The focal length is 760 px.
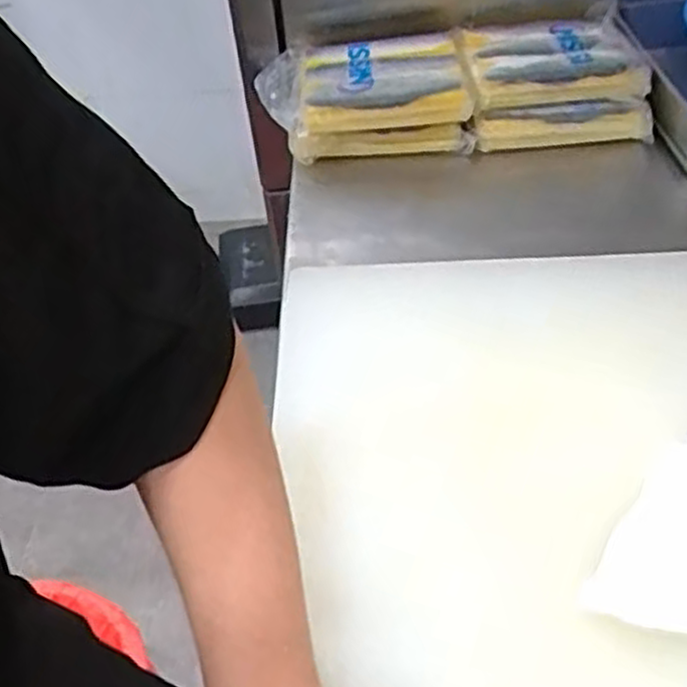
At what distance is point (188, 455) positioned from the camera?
341 mm

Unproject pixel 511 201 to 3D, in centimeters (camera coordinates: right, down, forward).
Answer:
(18.6, -15.7, 84.5)

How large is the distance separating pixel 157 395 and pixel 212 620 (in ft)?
0.379

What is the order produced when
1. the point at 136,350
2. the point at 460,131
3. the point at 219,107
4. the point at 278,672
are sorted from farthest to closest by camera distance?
the point at 219,107
the point at 460,131
the point at 278,672
the point at 136,350

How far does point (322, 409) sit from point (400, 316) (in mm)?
103

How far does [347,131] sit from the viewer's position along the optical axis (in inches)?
32.27

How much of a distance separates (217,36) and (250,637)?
768mm

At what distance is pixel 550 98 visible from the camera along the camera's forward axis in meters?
0.845

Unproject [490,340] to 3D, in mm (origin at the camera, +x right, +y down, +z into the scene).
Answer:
(116, -2, 604)

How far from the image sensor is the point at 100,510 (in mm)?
1461

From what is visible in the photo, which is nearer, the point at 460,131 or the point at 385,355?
the point at 385,355

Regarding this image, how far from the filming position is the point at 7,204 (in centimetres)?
23.9

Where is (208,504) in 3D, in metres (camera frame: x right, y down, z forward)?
(-0.060, 0.072, 0.344)

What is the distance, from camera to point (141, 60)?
1.093 metres

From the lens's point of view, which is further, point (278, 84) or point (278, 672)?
point (278, 84)

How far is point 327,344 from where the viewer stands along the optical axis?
2.165ft

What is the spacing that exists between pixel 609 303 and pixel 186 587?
0.411 metres

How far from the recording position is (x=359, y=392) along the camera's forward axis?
2.099 ft

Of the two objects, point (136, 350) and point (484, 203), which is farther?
point (484, 203)

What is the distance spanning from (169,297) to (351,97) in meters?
0.555

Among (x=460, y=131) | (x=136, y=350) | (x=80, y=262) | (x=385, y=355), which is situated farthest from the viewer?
(x=460, y=131)

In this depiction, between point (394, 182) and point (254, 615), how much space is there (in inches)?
24.34

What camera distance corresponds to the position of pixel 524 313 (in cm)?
62.5
